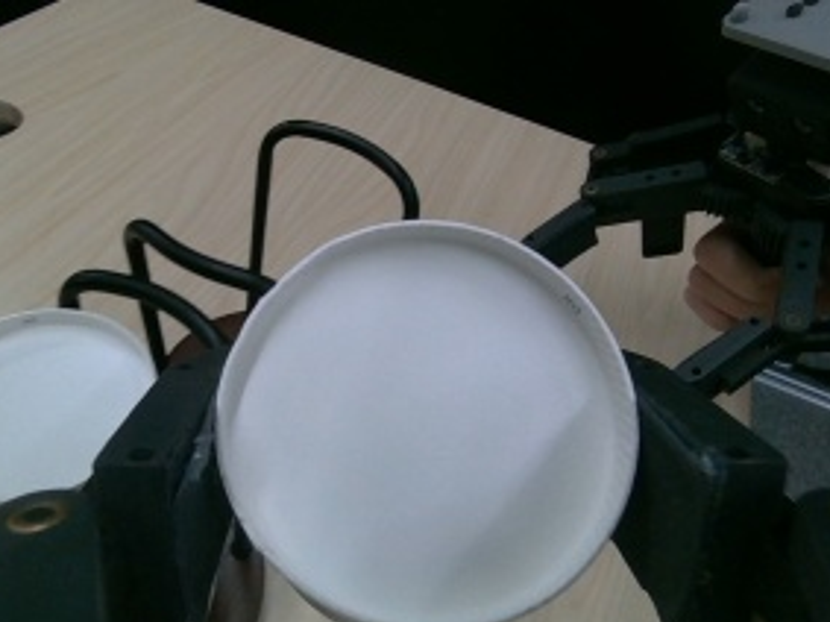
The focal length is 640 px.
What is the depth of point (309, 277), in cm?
8.4
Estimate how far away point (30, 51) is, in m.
0.484
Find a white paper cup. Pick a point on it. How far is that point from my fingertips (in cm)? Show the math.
Where the fingertips would meet: pixel (403, 394), depth ≈ 11.4 cm
White paper cup: pixel (429, 418), depth ≈ 8.2 cm
Forward = object depth − fingertip depth = 8.2 − 11.4 = -3.2 cm
Right of the fingertips ≈ 0.1 cm
Down from the fingertips ≈ 0.1 cm
Distance = √(forward² + right² + down²) = √((-3.2)² + 0.1² + 0.1²) = 3.2 cm
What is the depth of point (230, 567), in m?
0.249
